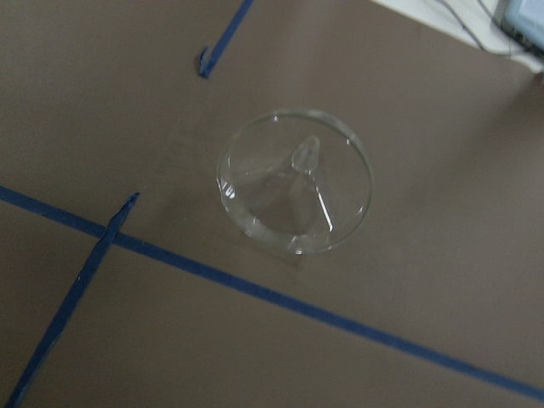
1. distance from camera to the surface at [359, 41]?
Approximately 0.486 m.
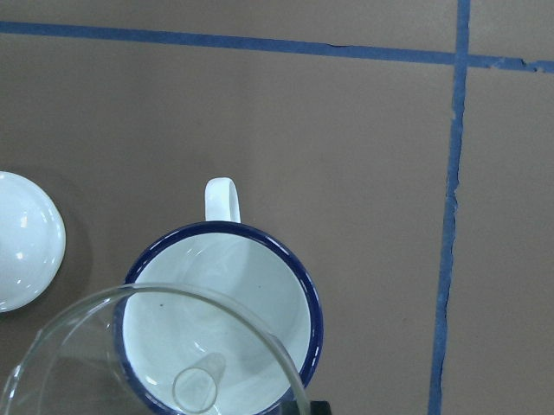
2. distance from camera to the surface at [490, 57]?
Approximately 0.308 m.
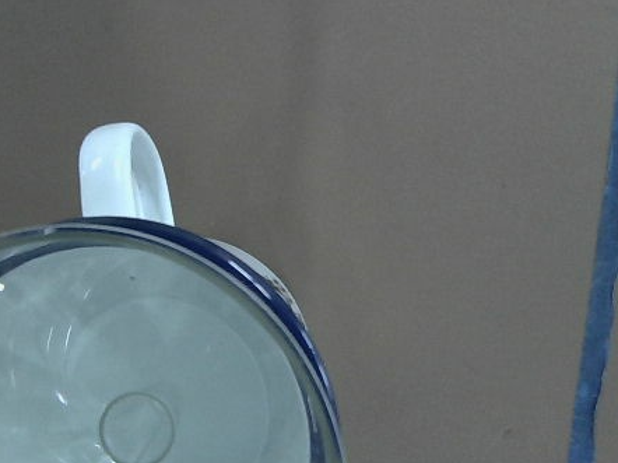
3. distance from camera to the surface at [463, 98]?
Approximately 0.247 m.
